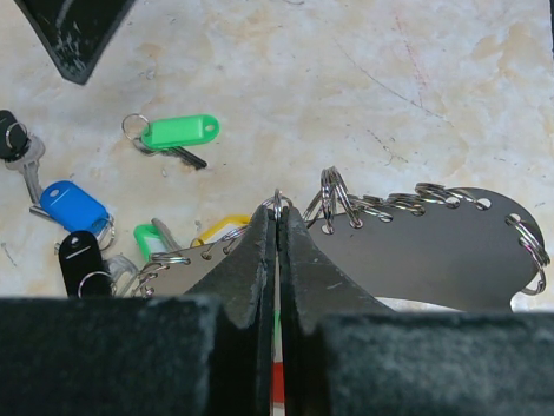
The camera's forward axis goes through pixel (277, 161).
(1) Please provide the camera-relative position of the green tag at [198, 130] as an (x, y, z) triple in metres, using the convention x right, y down, z forward.
Solution: (-0.049, -0.019, 0.288)
(2) Relative to the camera, what is the 3D location of the blue key? Give three values in metres along the axes x right, y down, z forward.
Solution: (-0.114, 0.028, 0.260)
